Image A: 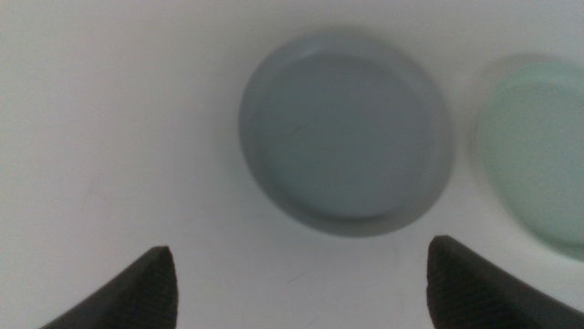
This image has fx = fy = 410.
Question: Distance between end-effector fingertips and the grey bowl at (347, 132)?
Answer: 24.1 centimetres

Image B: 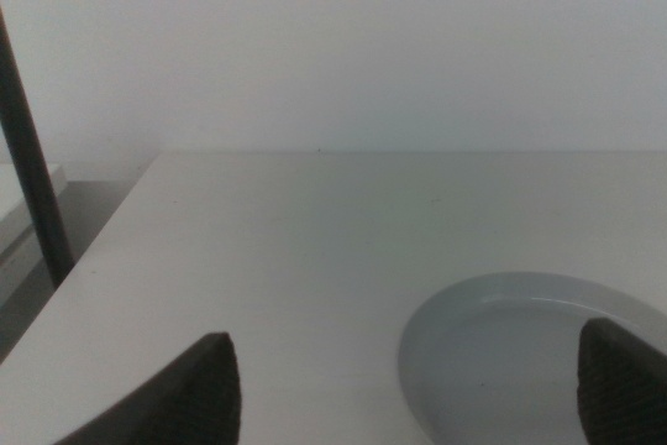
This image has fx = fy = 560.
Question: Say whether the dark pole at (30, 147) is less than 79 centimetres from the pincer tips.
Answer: yes

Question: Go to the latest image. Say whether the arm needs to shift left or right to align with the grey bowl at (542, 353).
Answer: right

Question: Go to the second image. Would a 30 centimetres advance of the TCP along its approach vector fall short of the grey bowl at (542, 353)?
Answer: no

